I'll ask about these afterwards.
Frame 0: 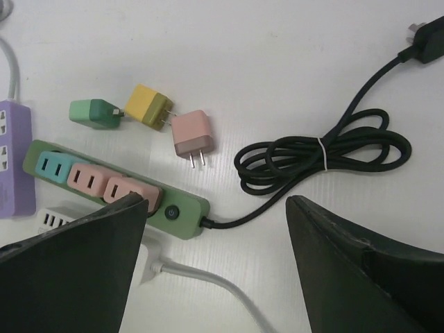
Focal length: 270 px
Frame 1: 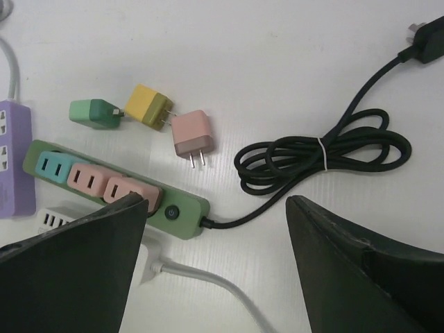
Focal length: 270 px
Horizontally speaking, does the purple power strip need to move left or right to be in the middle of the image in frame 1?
right
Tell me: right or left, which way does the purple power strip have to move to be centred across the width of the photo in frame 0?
right
